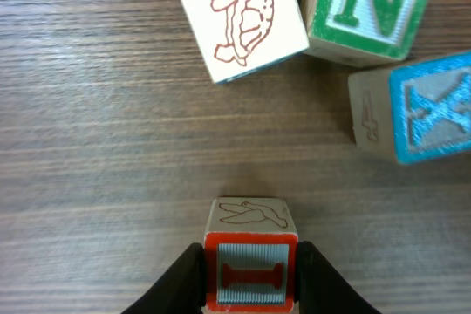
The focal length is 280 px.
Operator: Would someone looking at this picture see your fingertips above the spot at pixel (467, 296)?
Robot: Yes.
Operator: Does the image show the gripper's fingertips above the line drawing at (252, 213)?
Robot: No.
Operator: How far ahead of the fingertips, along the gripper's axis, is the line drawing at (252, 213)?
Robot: 0.5 inches forward.
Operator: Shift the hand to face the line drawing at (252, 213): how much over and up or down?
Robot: Shift it 0.0 inches to the right and 0.3 inches up.
